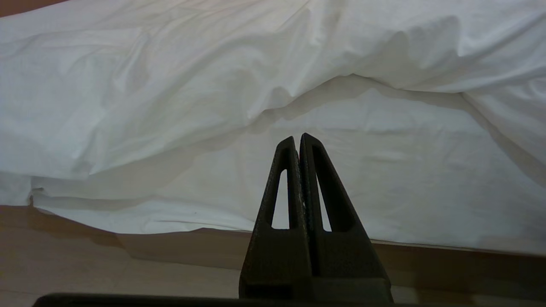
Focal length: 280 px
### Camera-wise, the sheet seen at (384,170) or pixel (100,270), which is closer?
It's the sheet seen at (384,170).

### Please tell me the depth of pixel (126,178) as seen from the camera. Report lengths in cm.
Somewhere near 50.3 cm.

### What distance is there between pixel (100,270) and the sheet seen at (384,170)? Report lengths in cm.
They're about 81.7 cm apart.

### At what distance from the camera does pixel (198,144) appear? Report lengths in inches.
17.0 in or so.

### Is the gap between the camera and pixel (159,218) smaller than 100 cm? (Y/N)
Y

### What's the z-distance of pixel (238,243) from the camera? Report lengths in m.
Pixel (238,243) sits about 0.658 m away.

